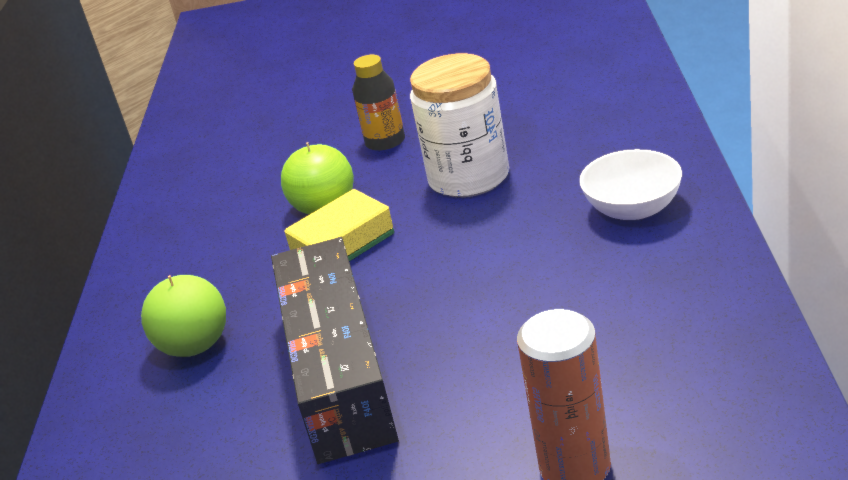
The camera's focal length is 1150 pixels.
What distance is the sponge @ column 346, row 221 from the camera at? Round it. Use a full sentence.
Along the camera's viewing axis, the sponge @ column 346, row 221 is 44 inches out.
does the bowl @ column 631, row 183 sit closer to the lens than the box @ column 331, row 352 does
no
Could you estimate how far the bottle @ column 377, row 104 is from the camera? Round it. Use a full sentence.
The picture puts the bottle @ column 377, row 104 at a depth of 50 inches.
